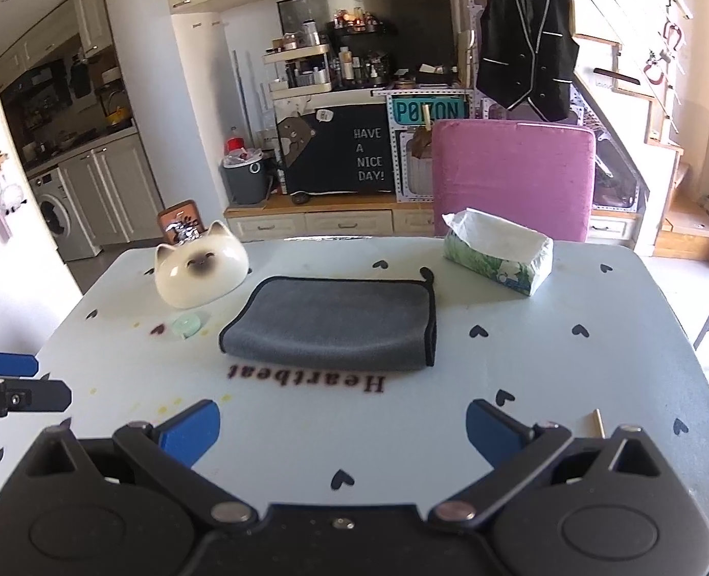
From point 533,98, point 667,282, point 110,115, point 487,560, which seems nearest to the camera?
point 487,560

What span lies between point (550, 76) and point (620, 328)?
4.544 ft

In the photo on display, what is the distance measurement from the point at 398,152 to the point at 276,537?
74.41 inches

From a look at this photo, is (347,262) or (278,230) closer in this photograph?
(347,262)

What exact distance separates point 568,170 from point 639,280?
1.120 m

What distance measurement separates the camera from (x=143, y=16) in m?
1.398

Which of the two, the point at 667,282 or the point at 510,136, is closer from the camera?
the point at 510,136

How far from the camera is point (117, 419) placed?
448 millimetres

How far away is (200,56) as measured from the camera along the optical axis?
1.719m

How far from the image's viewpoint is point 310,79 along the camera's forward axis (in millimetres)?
1723

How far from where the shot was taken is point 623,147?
1479 millimetres

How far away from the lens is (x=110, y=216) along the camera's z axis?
2.337 meters

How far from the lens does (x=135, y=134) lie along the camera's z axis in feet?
6.233

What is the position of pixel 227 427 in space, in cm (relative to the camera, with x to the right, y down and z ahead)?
(-15.9, 17.3, 43.2)

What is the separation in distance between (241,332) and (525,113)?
161.1cm

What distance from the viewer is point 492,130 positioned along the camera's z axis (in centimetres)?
142.4

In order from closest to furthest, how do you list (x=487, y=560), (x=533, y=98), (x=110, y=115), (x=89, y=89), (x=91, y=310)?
(x=487, y=560) → (x=91, y=310) → (x=533, y=98) → (x=110, y=115) → (x=89, y=89)

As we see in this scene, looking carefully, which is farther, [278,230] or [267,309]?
[278,230]

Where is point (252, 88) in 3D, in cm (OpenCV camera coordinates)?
(-63.8, -127.6, 211.5)

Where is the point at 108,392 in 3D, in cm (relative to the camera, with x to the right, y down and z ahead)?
(-38.6, 15.9, 49.0)

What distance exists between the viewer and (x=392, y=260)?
67.5 cm

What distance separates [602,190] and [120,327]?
2.151 m

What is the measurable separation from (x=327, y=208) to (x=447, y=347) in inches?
64.82
